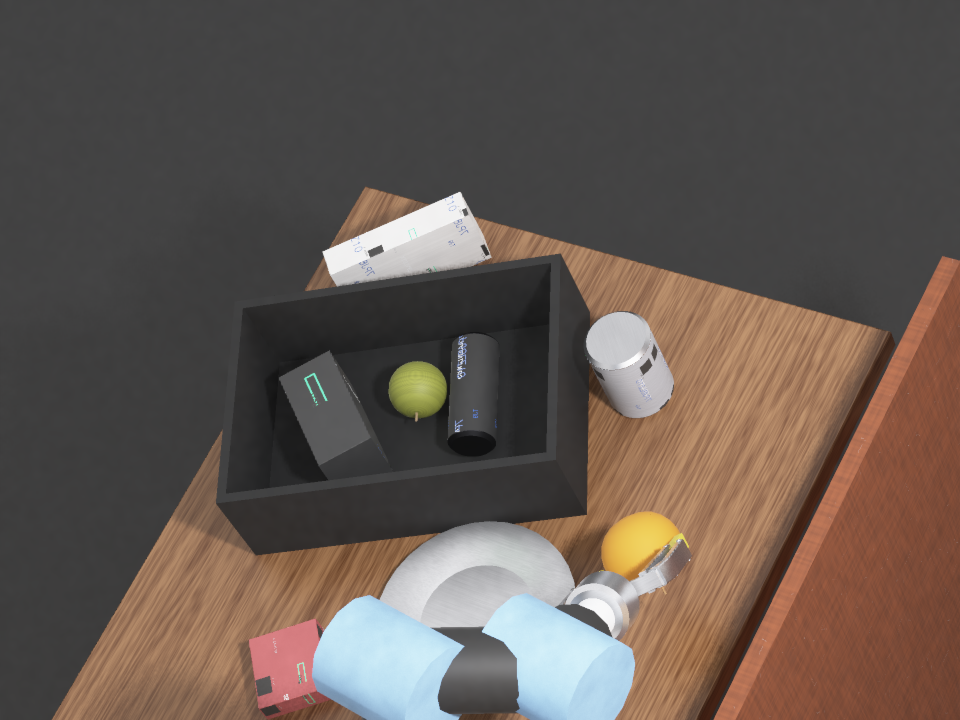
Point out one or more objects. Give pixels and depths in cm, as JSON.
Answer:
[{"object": "box", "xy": [411, 245], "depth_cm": 330.1}]

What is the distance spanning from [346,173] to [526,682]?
184.5cm

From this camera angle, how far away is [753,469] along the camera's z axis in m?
3.104

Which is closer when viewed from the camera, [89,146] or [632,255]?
[632,255]

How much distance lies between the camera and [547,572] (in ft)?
10.173

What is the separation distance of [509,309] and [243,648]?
0.476m

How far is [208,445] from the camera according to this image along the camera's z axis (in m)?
4.153

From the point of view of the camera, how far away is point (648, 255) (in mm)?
4096

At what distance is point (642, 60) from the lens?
4.284 metres

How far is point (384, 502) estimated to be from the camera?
3.129 metres

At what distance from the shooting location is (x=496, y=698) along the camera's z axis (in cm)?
261.3

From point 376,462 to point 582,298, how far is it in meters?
0.293

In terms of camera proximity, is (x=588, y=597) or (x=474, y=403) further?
(x=474, y=403)

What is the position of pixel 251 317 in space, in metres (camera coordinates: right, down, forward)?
(-0.257, -0.048, 3.289)

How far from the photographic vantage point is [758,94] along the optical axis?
418.7 cm

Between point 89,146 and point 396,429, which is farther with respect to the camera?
point 89,146

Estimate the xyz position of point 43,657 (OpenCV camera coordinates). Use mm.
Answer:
(-603, 411, 4046)

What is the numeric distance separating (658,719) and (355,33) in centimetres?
177.2
